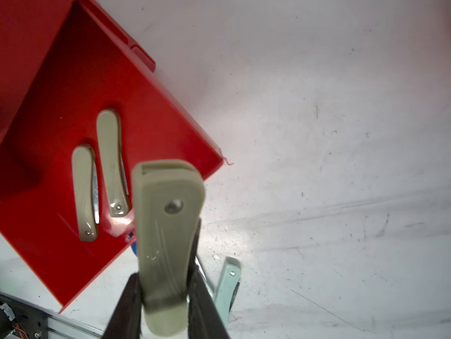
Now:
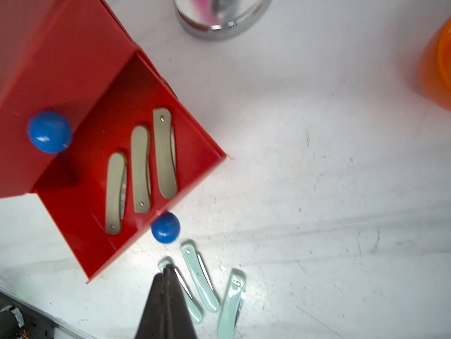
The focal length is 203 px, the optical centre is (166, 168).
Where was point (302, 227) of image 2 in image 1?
[303, 212]
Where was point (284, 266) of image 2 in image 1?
[281, 253]
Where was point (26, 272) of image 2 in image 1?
[7, 268]
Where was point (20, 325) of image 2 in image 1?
[11, 319]
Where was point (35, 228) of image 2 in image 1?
hidden
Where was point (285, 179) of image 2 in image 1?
[287, 160]
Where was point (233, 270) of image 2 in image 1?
[227, 259]
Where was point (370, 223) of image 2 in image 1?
[379, 206]
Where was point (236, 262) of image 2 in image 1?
[231, 251]
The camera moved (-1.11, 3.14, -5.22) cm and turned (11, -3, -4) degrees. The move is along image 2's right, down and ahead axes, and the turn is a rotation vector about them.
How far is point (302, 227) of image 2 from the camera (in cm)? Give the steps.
In image 1: (303, 212)
Lens distortion: small
Without the rotation = (303, 212) rotated by (-11, 3, 4) degrees = (324, 269)
Parallax in y = 269 - 227 = 42 px
Pixels from centre = 269 - 168 = 101 px
Depth = (focal length * move down - pixels from centre * move ahead) / parallax = (203 * 3.14 - 101 * (-5.22)) / 42 = (637.42 - (-527.22)) / 42 = 1164.64 / 42 = 27.7 cm
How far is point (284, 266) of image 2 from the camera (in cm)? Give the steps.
In image 1: (281, 253)
Lens distortion: small, but non-square pixels can throw off triangulation
Estimated depth: about 27.2 cm
